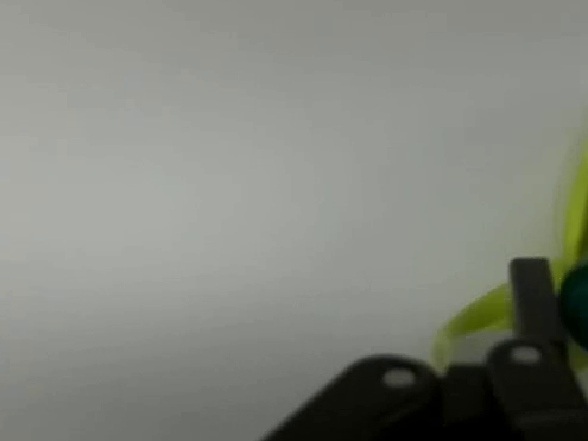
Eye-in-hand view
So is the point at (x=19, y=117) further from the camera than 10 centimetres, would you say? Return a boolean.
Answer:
true
